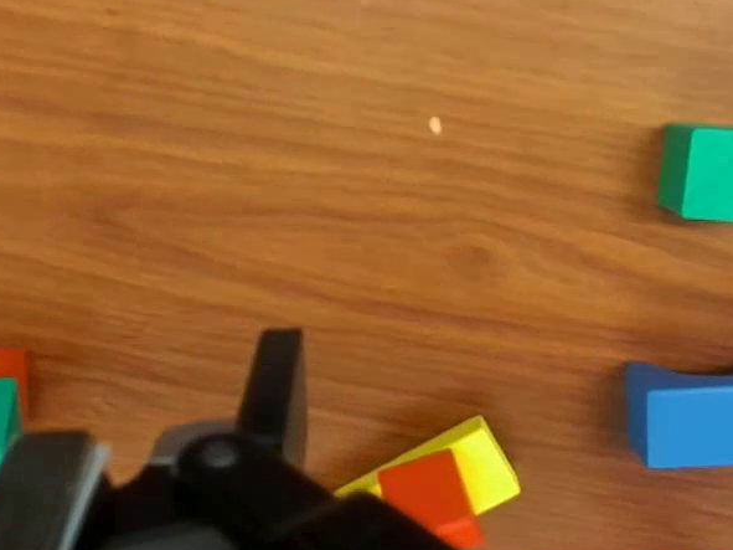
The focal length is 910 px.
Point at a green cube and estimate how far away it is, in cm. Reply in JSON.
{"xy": [723, 160], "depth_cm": 30.6}
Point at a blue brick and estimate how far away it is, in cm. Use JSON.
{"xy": [706, 421], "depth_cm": 33.0}
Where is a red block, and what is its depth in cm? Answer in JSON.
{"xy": [419, 483], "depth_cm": 33.6}
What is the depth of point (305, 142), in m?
0.337
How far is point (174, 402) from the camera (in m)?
0.359
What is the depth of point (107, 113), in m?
0.336
